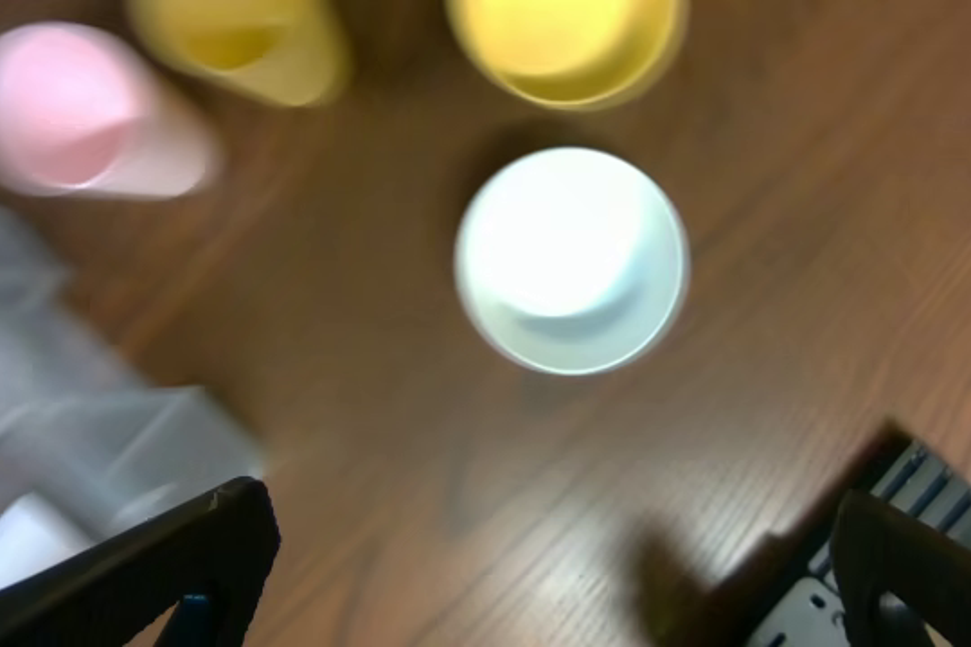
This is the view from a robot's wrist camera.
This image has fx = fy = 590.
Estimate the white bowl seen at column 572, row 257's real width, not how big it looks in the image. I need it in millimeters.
124 mm

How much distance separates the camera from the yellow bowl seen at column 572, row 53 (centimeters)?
34.7 cm

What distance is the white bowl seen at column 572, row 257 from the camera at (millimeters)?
351 mm

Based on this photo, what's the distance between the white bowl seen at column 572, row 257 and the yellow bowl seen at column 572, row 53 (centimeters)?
12.2 cm

